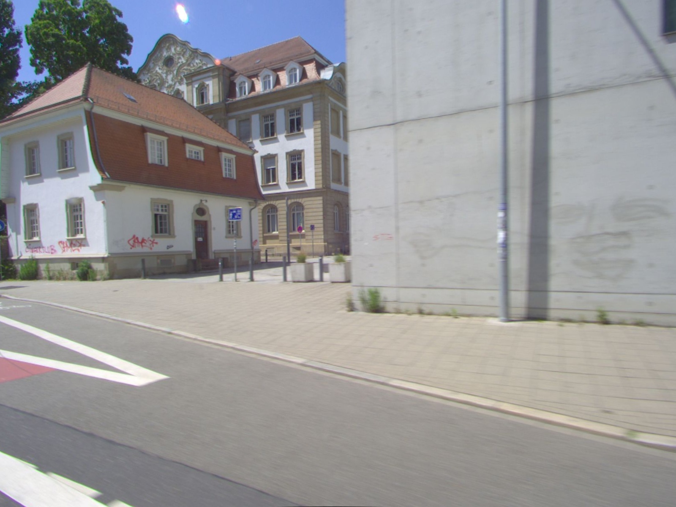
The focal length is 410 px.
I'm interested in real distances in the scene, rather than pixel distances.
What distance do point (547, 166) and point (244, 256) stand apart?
22.5 m

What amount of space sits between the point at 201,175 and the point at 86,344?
61.8ft

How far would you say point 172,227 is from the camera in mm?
22389

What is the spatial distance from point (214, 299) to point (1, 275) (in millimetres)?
18352

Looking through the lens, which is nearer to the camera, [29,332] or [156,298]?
[29,332]

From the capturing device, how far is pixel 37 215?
866 inches

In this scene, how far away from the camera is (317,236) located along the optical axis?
3838 centimetres

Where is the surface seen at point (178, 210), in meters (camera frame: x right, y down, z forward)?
(-8.82, -2.29, 22.73)

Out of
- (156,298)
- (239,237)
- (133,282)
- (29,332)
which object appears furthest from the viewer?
(239,237)

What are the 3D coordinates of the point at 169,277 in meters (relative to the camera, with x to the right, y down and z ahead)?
(-8.07, 1.10, 19.62)

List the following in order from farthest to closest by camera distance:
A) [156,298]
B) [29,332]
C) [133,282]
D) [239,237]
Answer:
[239,237] > [133,282] > [156,298] > [29,332]

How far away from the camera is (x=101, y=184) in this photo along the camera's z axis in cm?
1881

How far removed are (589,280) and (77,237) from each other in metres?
21.4

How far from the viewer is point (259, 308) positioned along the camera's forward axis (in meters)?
10.3

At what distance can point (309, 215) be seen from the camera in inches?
1523

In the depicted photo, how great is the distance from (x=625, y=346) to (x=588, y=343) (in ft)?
1.43

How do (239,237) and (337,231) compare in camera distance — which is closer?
(239,237)

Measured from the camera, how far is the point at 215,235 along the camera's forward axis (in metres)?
25.2

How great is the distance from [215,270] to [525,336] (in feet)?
64.2

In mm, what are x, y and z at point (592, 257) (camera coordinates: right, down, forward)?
(4297, 60, 7132)

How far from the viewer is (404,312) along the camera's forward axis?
341 inches

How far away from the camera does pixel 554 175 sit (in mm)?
7365

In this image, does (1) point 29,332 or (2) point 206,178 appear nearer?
(1) point 29,332
